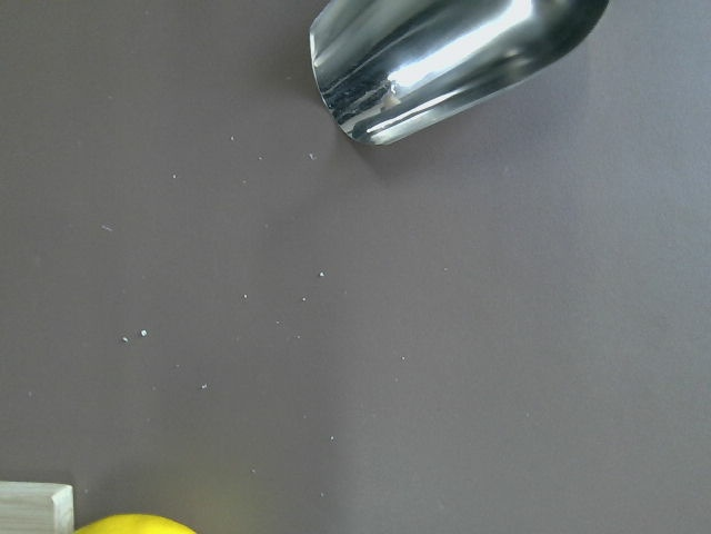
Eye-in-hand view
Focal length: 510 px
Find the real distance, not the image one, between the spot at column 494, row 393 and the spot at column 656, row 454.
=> I'd say 0.087 metres.
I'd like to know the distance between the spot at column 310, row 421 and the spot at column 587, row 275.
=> That's roughly 0.164 metres.
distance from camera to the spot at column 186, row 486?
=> About 0.283 metres.
